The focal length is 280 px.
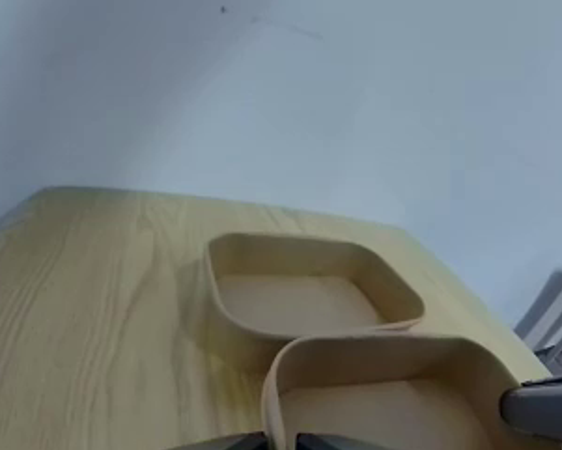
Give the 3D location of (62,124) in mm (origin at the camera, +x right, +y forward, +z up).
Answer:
(-269, 306, 138)

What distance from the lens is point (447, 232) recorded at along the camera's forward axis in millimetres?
563

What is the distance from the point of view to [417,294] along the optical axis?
8.53 inches

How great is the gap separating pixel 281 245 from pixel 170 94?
24.1 centimetres

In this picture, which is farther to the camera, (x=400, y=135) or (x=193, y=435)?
(x=400, y=135)

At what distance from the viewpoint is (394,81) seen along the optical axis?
398 millimetres

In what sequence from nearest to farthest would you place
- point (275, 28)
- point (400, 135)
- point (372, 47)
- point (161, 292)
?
point (161, 292)
point (275, 28)
point (372, 47)
point (400, 135)

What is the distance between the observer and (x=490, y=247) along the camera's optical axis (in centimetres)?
63.2

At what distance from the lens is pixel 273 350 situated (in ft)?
0.480

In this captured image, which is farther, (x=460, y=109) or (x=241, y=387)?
(x=460, y=109)

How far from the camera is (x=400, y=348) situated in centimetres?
14.6

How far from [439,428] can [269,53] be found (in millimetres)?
418

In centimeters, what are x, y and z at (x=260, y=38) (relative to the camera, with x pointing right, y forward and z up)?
(-2.5, 33.4, 23.4)

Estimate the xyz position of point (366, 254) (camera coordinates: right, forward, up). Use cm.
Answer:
(8.5, 27.2, -2.8)

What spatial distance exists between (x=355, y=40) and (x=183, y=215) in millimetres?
323

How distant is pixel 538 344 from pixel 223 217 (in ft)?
4.416

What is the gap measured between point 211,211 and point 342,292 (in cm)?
19.8

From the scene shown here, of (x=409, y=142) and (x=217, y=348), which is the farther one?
(x=409, y=142)

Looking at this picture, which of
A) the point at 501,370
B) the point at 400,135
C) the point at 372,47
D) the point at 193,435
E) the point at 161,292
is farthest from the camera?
the point at 400,135

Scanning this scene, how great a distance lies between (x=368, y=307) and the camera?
9.83 inches

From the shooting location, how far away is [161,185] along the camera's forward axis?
379 millimetres

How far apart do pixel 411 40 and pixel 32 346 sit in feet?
1.782

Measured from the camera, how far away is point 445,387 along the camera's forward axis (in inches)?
6.05
